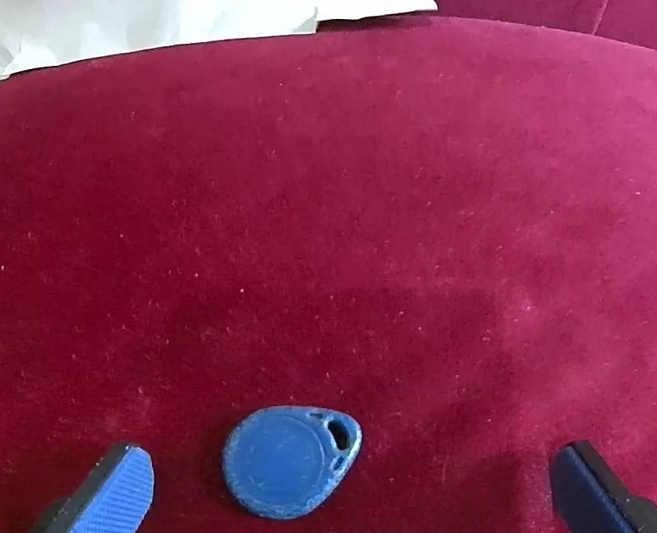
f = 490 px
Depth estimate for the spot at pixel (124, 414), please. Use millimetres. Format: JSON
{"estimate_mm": 118}
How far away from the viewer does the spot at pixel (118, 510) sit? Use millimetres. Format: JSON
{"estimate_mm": 88}
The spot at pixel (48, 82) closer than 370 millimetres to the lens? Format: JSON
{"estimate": true}
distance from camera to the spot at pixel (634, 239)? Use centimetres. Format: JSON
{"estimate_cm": 14}
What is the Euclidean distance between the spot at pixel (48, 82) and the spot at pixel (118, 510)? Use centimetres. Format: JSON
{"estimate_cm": 23}
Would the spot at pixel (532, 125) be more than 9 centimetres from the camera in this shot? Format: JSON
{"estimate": true}
